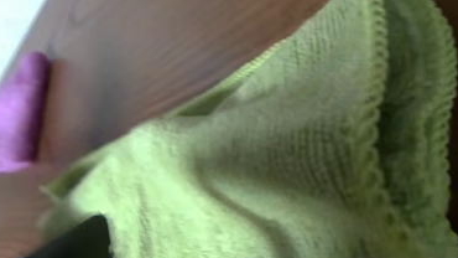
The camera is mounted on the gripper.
Q: Does aligning the hand with the cloth seen at x=0, y=146 involve moving right? Write 1 for yes and 0 for no.
A: 0
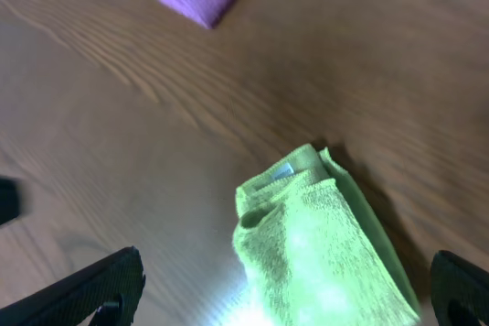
Q: Does aligning the hand with the cloth seen at x=326, y=276 involve moving right? Write 1 for yes and 0 for no.
A: 1
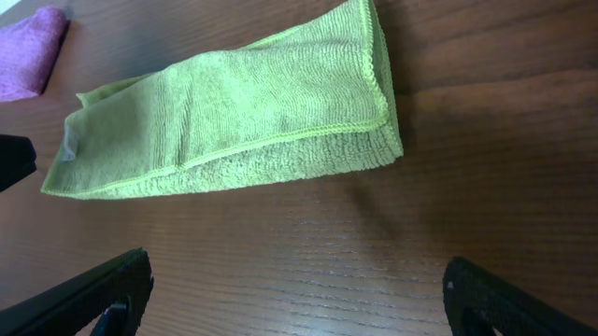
Q: Does aligning the hand with the white tag seen at x=71, y=138 involve moving right? Write 1 for yes and 0 for no.
A: 0
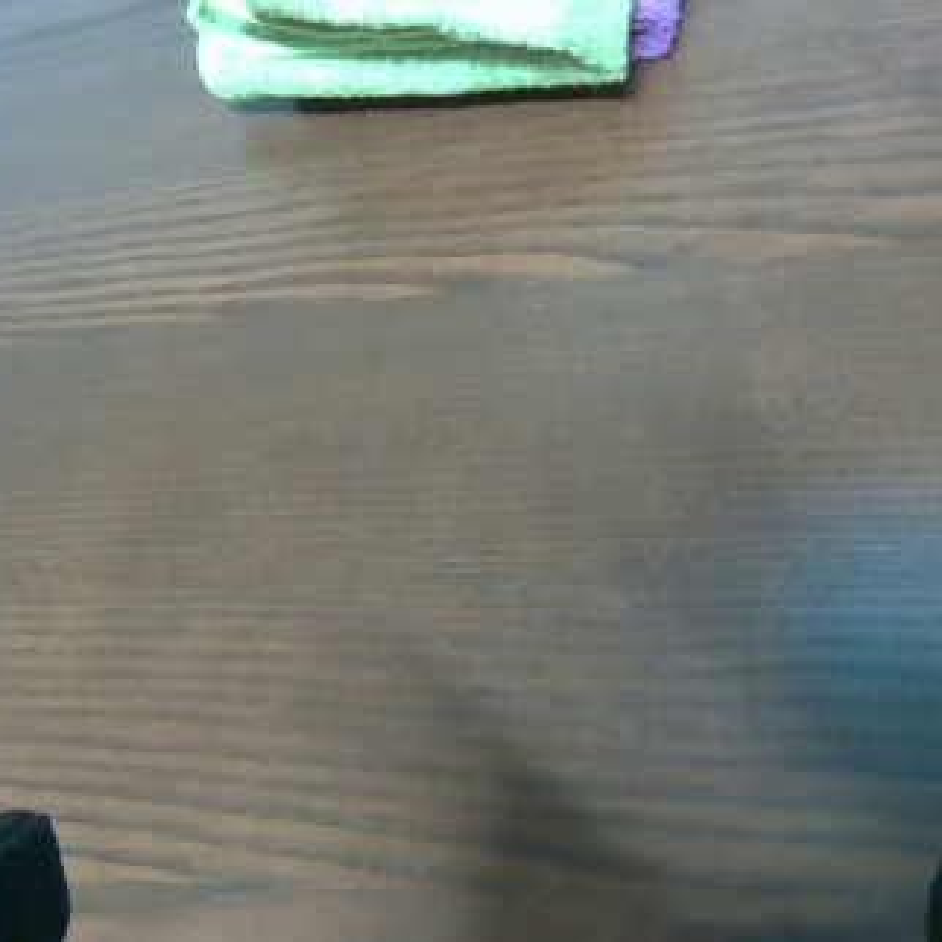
Q: Does aligning the hand with the cloth seen at x=288, y=48 involve moving right? Write 1 for yes and 0 for no.
A: 0
